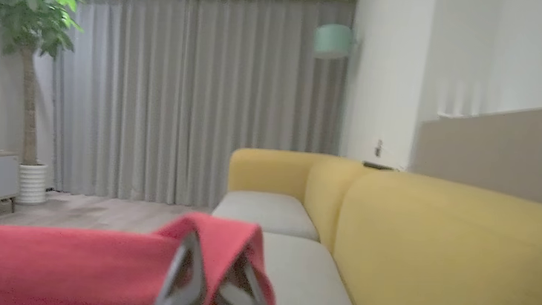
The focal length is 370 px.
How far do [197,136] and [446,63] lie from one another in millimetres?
2451

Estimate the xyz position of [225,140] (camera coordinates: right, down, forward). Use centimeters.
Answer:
(-46.1, -12.0, 372.0)

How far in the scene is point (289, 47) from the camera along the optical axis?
12.166ft

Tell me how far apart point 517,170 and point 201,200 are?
3.036 meters

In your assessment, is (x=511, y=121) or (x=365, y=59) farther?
(x=365, y=59)

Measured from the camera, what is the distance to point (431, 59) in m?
1.783

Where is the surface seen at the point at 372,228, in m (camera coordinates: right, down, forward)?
(0.287, 0.221, 1.090)

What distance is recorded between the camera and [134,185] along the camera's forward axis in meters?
3.718

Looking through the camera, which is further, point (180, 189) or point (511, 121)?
point (180, 189)

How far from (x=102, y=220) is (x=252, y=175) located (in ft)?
4.091

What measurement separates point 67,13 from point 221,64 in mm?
1437

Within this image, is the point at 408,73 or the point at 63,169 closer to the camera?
the point at 408,73

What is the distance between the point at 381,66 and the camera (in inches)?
98.47

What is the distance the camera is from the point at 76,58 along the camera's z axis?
3699 millimetres

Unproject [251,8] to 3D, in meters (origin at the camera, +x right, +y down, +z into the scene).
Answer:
(-0.205, -1.338, 3.705)

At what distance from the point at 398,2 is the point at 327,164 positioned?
39.63 inches

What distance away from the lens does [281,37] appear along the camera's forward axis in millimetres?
3709

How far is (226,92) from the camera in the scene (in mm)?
3712

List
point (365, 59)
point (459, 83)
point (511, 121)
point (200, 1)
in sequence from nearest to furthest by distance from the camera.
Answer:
1. point (511, 121)
2. point (459, 83)
3. point (365, 59)
4. point (200, 1)

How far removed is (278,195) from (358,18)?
1822 millimetres

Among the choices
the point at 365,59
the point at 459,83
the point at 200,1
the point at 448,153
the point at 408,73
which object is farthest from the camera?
the point at 200,1

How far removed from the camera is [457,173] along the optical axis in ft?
4.388

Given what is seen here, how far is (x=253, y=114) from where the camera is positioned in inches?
146.36
